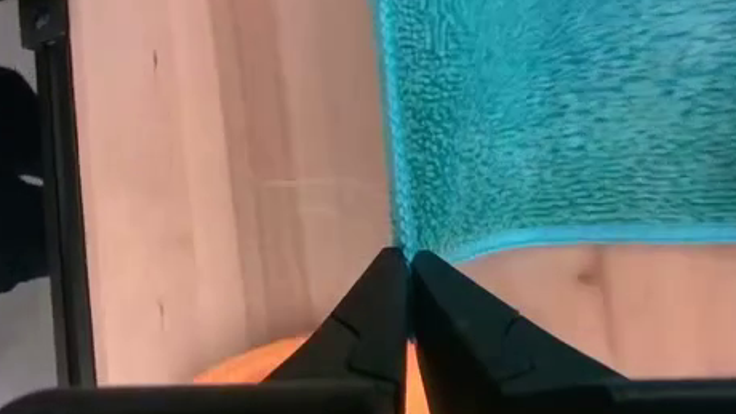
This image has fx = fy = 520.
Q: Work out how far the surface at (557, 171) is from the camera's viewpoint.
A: Measured from the camera, the surface at (557, 171) is 0.138 m away.
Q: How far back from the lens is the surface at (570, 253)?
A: The surface at (570, 253) has a depth from the camera of 0.142 m.
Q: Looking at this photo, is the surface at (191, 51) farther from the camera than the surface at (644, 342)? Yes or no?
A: Yes.
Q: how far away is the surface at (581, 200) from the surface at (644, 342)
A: Measured in 3D, the distance from the surface at (644, 342) to the surface at (581, 200) is 0.040 m.
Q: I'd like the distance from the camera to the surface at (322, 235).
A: The distance from the camera to the surface at (322, 235) is 0.169 m.
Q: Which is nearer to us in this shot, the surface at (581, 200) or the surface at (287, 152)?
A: Checking the surface at (581, 200) against the surface at (287, 152), the one with less depth is the surface at (581, 200).
